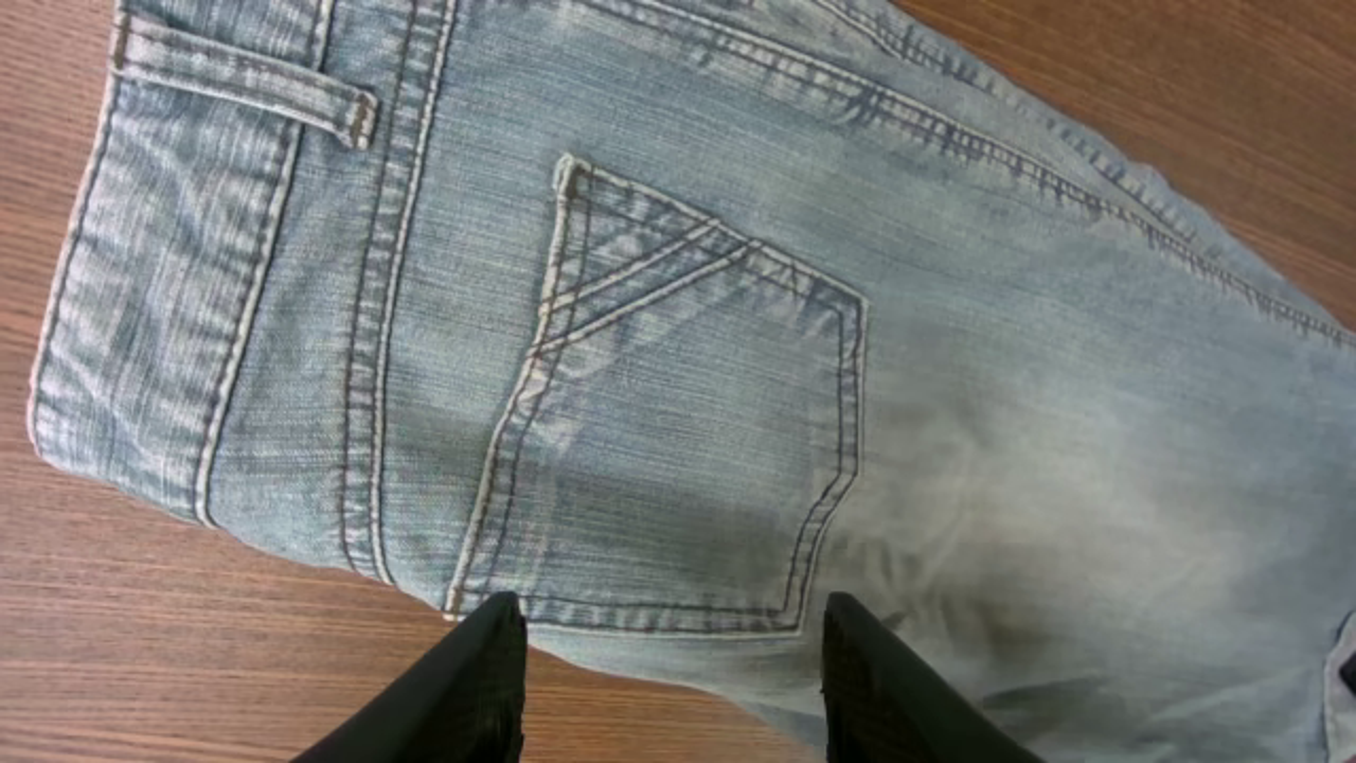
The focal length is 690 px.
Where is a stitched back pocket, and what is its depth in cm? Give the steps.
Pixel: (670, 465)
Edge pixels: (627, 630), (731, 230)
Size in the image = sqrt((731 - 627)^2 + (630 - 230)^2) = 413 px
Real size ≈ 13.6 cm
Depth = focal length * real size / size in the image = 690 * 13.6 / 413 = 22.7 cm
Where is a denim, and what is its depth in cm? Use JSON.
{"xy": [643, 310], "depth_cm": 21.3}
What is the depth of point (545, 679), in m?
0.248
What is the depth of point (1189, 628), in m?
0.305
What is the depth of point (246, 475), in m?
0.196
